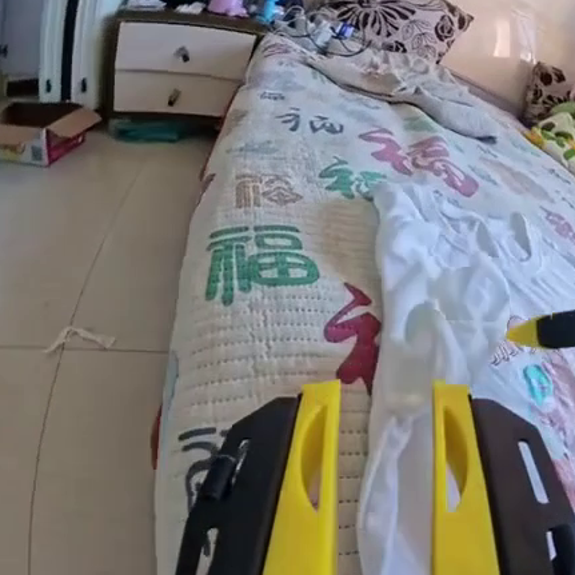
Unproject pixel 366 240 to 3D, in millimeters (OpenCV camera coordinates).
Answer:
(69, -43, 336)

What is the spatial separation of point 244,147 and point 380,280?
288 mm

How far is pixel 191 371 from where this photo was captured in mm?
226

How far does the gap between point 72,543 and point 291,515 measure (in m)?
0.61

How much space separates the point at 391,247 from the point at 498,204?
319 mm

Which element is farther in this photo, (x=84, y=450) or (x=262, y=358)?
(x=84, y=450)

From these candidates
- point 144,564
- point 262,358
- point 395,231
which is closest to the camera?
point 262,358

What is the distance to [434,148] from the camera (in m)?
0.58

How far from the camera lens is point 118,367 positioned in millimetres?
694

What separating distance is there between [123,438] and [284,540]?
0.64 m

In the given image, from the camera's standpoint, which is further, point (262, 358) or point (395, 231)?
point (395, 231)

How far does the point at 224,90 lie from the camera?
1305 mm

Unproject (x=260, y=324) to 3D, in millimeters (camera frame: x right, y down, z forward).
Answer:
(-18, 23, 244)

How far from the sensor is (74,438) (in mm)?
580

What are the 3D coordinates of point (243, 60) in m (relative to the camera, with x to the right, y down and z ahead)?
(-0.191, -0.793, 1.231)

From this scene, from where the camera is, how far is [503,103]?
5.430ft

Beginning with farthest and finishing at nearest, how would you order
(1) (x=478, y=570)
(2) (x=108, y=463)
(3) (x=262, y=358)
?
(2) (x=108, y=463), (3) (x=262, y=358), (1) (x=478, y=570)

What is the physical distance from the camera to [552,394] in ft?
0.78

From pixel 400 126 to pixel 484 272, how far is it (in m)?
0.49

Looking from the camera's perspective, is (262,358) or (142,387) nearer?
(262,358)

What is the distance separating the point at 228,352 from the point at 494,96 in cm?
205.8

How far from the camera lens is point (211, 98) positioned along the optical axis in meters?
1.32

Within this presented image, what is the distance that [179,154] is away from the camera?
52.81 inches
